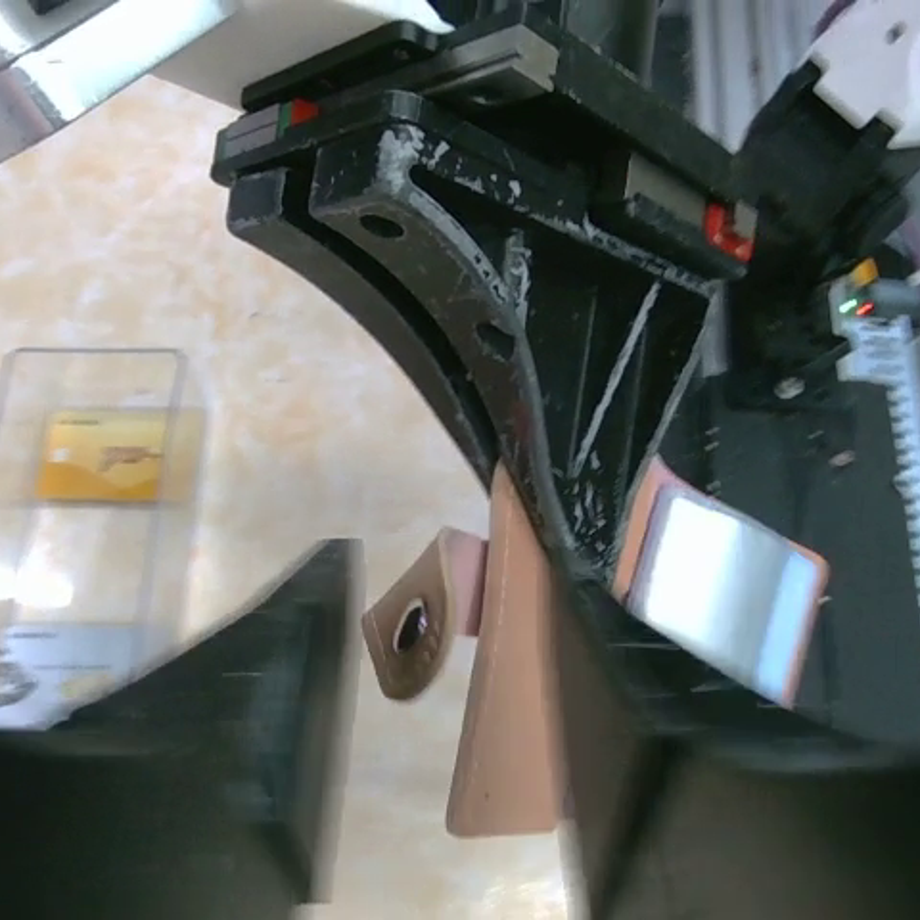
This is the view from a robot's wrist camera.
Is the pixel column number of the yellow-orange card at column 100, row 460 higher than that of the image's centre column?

no

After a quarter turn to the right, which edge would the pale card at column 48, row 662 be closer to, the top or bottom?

top

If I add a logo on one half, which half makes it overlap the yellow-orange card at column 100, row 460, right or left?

left

